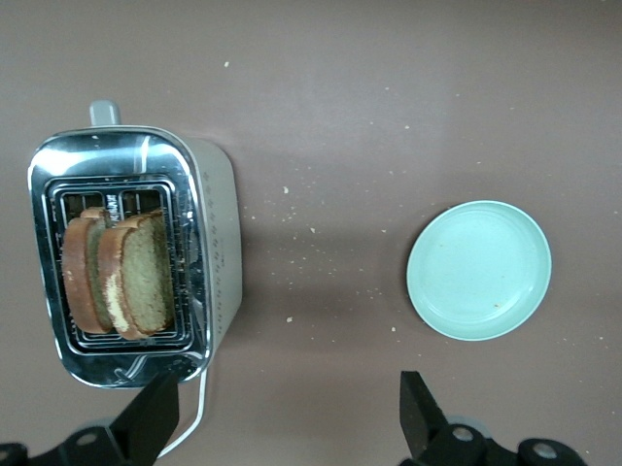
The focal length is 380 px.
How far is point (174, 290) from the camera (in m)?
0.345
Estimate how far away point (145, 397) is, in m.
0.127
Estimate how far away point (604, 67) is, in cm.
48.7
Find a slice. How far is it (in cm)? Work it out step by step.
Location: (134, 271)
Edge pixels: (128, 218), (143, 337)
Size in the image = √((143 - 128)² + (337 - 218)²) = 120 px
Actual size ≈ 10.2 cm
Depth = focal length · actual size / size in the image = 380 · 10.2 / 120 = 32.3 cm
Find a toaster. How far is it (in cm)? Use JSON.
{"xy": [130, 170], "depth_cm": 32.4}
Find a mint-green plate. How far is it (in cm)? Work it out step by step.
Location: (478, 272)
Edge pixels: (407, 270), (550, 270)
Size in the image = 550 - 407 = 143 px
Actual size ≈ 19.7 cm
Depth = focal length · actual size / size in the image = 380 · 19.7 / 143 = 52.3 cm
